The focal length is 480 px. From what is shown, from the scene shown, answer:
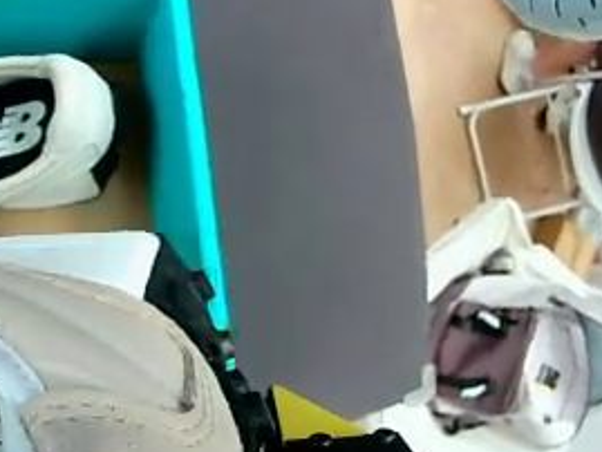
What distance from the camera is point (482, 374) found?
3.119 ft

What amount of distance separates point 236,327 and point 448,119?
1.26 m

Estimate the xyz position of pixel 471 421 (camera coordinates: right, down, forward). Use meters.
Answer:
(0.397, 0.439, 0.963)

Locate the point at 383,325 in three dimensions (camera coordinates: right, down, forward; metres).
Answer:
(0.077, 0.090, 0.422)

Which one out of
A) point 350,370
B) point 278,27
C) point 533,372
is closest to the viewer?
point 278,27

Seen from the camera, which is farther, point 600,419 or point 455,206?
point 455,206

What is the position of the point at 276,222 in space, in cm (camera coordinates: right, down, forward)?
(-1.9, -0.3, 36.9)

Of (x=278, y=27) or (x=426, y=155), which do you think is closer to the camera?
(x=278, y=27)

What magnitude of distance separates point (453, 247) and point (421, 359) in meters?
0.54

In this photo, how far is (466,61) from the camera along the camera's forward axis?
1.46 m

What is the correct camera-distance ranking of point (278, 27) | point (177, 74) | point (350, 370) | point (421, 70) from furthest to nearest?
point (421, 70)
point (350, 370)
point (278, 27)
point (177, 74)

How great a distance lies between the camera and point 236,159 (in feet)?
1.16

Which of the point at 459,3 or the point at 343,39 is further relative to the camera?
the point at 459,3

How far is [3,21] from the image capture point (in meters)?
0.20

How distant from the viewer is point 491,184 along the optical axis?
1.52 metres

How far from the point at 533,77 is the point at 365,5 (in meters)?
1.35

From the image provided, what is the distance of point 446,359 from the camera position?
1001 millimetres

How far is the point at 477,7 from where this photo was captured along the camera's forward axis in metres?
1.49

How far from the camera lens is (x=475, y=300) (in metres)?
1.00

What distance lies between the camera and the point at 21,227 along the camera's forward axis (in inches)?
11.04

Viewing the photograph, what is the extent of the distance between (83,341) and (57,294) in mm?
14

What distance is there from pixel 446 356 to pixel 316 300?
72.8 cm

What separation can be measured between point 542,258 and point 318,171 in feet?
2.60
